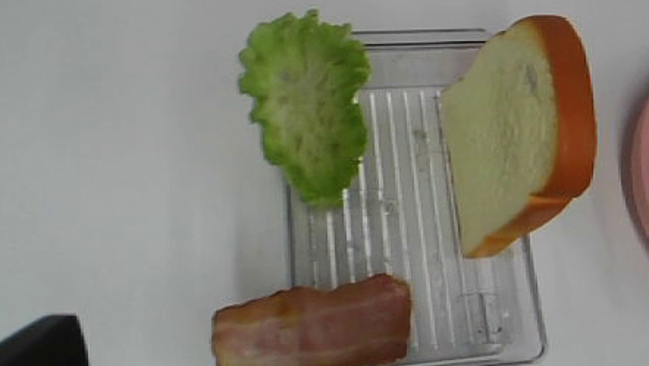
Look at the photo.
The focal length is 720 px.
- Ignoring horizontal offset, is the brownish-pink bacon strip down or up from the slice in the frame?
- Down.
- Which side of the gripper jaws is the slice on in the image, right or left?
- Right.
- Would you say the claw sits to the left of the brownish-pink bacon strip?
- No.
